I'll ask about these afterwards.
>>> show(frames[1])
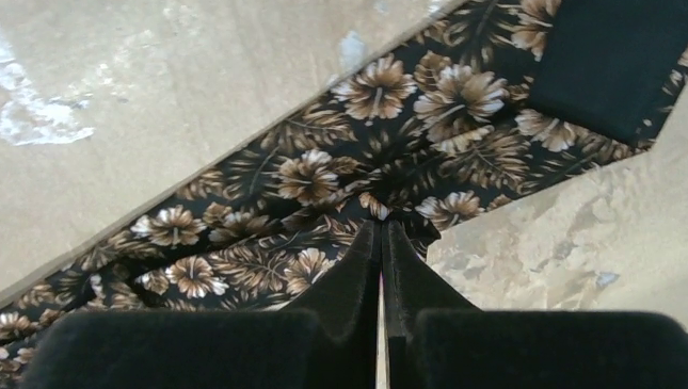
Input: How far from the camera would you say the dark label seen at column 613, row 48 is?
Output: 0.136 metres
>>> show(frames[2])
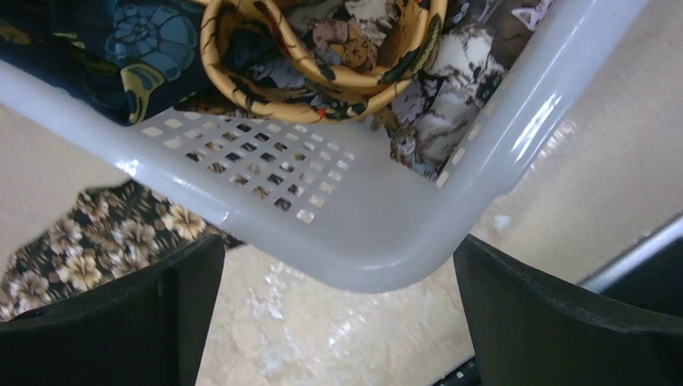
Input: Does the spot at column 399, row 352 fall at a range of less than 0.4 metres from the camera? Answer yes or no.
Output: yes
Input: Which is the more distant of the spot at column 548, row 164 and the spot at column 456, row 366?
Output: the spot at column 456, row 366
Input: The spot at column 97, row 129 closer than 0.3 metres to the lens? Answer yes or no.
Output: yes
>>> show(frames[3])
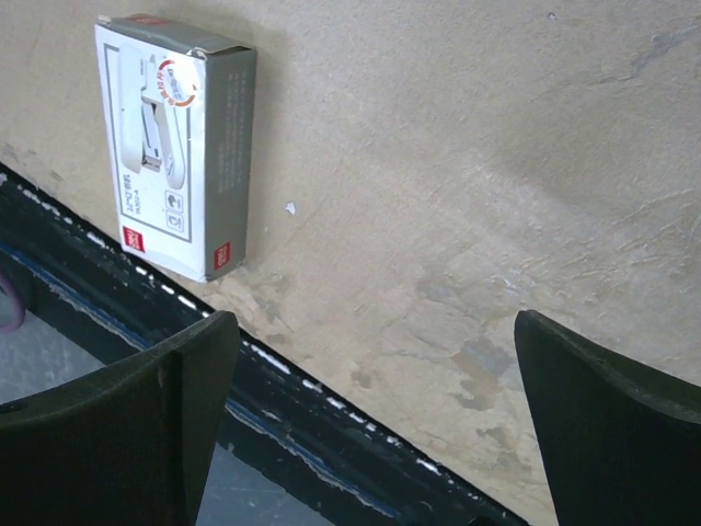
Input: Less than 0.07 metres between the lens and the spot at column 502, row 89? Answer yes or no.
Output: no
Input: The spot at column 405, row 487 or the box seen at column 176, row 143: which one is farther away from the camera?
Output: the spot at column 405, row 487
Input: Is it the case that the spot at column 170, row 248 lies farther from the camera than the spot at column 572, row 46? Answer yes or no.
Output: yes
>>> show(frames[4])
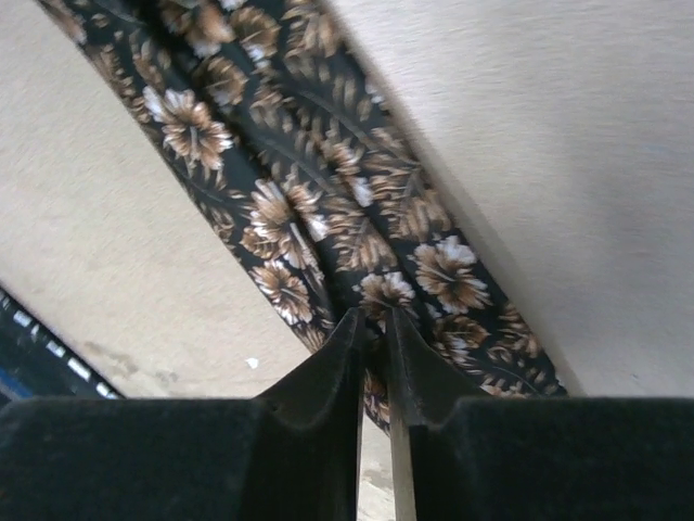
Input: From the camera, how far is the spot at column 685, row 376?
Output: 0.128 metres
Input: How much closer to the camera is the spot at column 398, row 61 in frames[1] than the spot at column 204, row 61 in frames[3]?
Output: 0.038 metres
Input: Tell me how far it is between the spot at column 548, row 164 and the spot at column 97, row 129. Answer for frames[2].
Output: 0.224 metres
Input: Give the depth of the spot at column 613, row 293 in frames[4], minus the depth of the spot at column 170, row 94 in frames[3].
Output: -0.070 metres
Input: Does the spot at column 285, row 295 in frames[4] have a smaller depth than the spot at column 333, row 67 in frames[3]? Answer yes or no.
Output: yes
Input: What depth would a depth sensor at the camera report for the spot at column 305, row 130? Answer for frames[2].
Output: 0.186 metres
